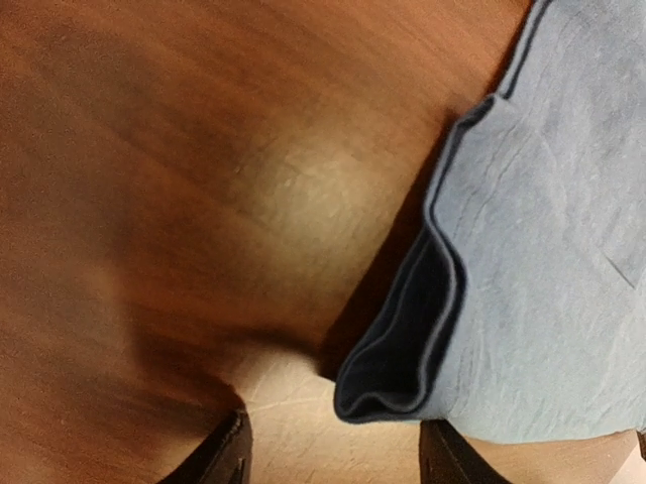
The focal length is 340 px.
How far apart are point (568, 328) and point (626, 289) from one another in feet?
0.218

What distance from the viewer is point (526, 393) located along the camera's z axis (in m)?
0.138

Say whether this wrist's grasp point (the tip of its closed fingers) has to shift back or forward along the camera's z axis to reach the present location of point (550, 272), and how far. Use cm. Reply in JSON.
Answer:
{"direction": "forward", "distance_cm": 2.7}

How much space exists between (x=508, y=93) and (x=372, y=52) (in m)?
0.051

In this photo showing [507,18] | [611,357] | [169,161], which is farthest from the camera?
[611,357]

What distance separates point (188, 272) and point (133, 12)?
0.066 metres

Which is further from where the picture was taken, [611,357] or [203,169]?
[611,357]

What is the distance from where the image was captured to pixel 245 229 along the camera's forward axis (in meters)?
0.080

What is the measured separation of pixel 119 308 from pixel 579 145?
0.171m

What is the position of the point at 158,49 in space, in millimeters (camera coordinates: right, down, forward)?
(-40, -47, 62)

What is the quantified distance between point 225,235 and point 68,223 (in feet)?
0.132

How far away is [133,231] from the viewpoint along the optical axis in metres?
0.071

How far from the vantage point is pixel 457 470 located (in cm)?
6.1

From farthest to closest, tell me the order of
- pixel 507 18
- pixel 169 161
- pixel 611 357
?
pixel 611 357 > pixel 507 18 > pixel 169 161

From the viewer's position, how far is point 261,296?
0.283ft

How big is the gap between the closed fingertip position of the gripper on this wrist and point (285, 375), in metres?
0.022

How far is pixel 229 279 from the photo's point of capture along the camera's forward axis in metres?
0.082

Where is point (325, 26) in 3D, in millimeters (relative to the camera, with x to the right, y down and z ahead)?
(-2, -58, 74)

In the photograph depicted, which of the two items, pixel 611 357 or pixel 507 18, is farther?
pixel 611 357

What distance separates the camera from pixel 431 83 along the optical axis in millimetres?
87

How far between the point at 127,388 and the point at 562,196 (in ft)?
0.541

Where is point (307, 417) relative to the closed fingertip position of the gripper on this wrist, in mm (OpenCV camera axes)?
(-9, 1, 9)

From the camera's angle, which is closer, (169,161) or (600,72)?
(169,161)

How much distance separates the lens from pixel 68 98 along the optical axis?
0.057 meters

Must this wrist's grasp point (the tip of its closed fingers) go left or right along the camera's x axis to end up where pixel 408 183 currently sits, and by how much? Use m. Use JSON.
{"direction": "right", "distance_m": 0.021}

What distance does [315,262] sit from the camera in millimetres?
89

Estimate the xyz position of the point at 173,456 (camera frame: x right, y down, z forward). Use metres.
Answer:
(-0.052, 0.067, 0.089)
